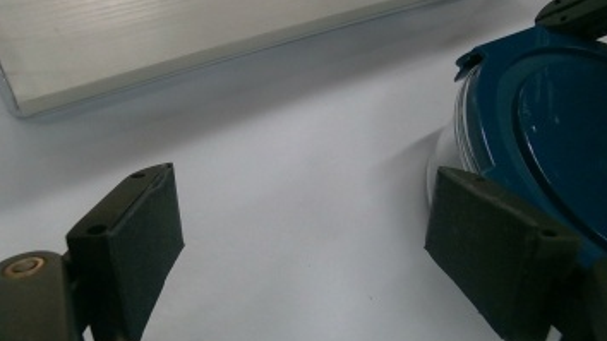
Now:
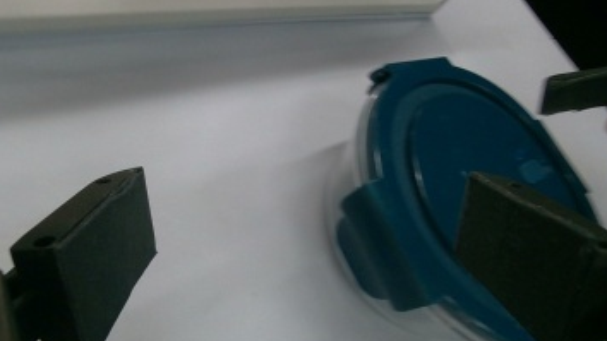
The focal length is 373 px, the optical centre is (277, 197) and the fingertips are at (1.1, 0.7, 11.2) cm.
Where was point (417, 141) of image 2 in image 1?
[526, 120]
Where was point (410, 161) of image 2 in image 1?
[523, 144]
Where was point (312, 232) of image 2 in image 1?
[415, 229]
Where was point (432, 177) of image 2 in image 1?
[551, 156]
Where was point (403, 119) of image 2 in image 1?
[506, 99]
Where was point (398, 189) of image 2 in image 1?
[521, 173]
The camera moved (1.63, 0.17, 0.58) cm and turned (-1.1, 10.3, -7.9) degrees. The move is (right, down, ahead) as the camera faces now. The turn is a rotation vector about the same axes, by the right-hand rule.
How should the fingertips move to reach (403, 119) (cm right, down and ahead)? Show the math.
Same point in image 1: (506, 99)
Lens distortion: small
Corrected for the turn = (506, 99) rotated by (1.1, -10.3, 7.9) degrees = (433, 126)
Shift in x = 433 - 403 = 30 px
Pixels from centre = 433 - 277 = 156 px
Depth = (focal length × move right - pixels from centre × move ahead) / shift = (373 × 1.63 - 156 × 0.58) / 30 = (607.99 - 90.48) / 30 = 517.51 / 30 = 17.3 cm
Right of the camera = (x - centre x) × depth / focal length = (403 - 277) × 17.3 / 373 = 5.8 cm
Down from the camera = (y - centre y) × depth / focal length = (119 - 197) × 17.3 / 373 = -3.6 cm
Offset = (right, down, depth) - fingertips = (5.8, -3.6, 17.3) - (1.1, 0.7, 11.2) = (4.7, -4.3, 6.1) cm
Between the fingers? no
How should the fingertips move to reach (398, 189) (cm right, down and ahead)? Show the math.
Same point in image 1: (521, 173)
Lens distortion: small
Corrected for the turn = (521, 173) rotated by (1.1, -10.3, 7.9) degrees = (436, 195)
Shift in x = 436 - 398 = 38 px
Pixels from centre = 436 - 277 = 159 px
Depth = (focal length × move right - pixels from centre × move ahead) / shift = (373 × 1.63 - 159 × 0.58) / 38 = (607.99 - 92.22) / 38 = 515.77 / 38 = 13.6 cm
Right of the camera = (x - centre x) × depth / focal length = (398 - 277) × 13.6 / 373 = 4.4 cm
Down from the camera = (y - centre y) × depth / focal length = (189 - 197) × 13.6 / 373 = -0.3 cm
Offset = (right, down, depth) - fingertips = (4.4, -0.3, 13.6) - (1.1, 0.7, 11.2) = (3.3, -1.0, 2.4) cm
Between the fingers? no
